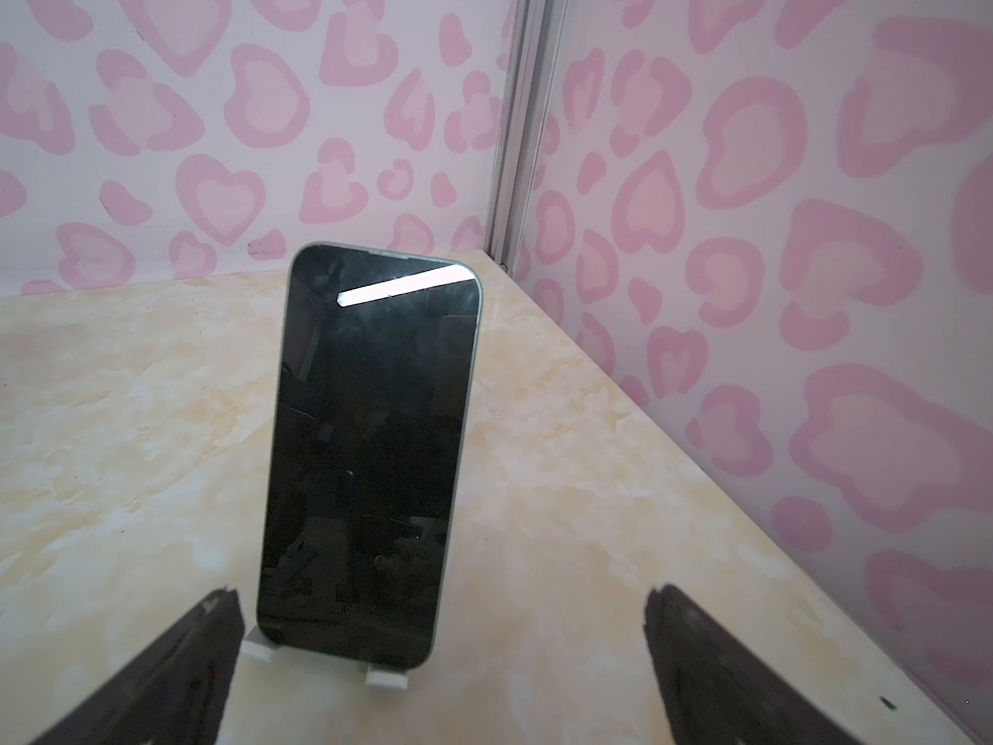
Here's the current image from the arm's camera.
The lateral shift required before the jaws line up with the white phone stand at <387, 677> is 19 mm left.
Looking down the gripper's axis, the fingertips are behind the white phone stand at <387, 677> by 31 mm.
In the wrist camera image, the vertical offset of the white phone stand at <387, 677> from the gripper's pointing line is 79 mm down.
